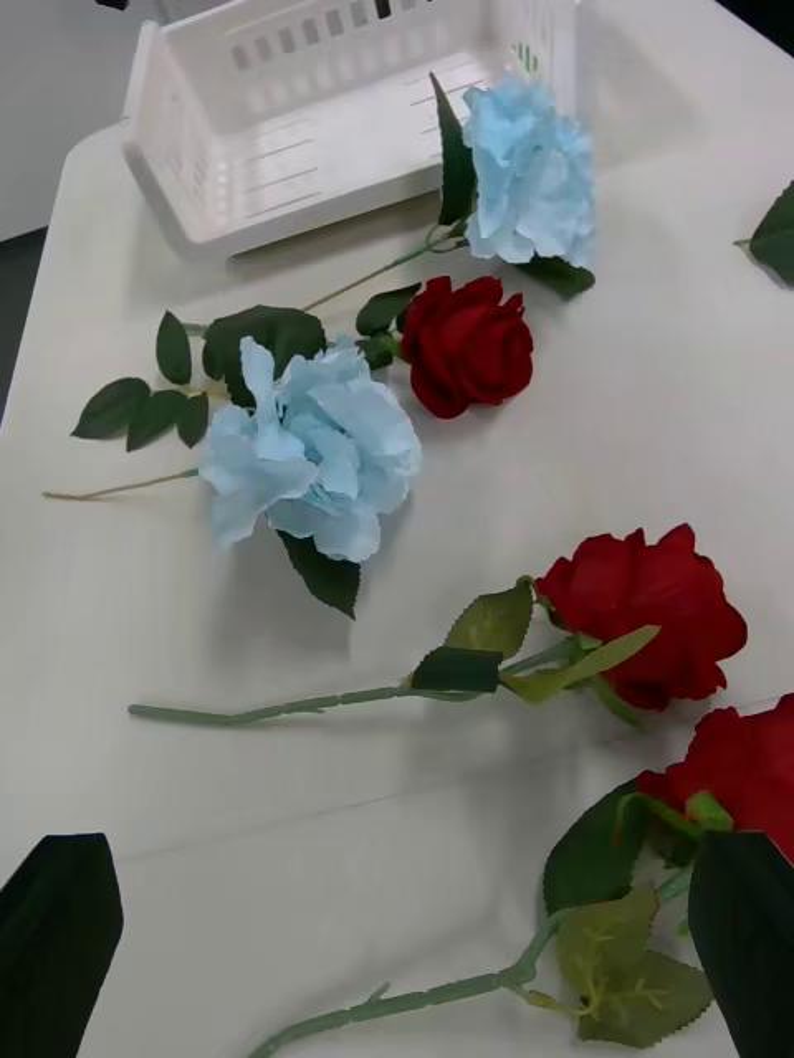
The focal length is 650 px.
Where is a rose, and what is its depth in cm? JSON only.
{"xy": [604, 589], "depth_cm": 26.8}
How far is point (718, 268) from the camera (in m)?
0.435
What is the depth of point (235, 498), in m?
0.305
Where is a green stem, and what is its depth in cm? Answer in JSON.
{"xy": [315, 706], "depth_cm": 33.2}
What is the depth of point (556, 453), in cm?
38.5
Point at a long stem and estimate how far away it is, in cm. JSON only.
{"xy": [78, 498], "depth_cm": 46.8}
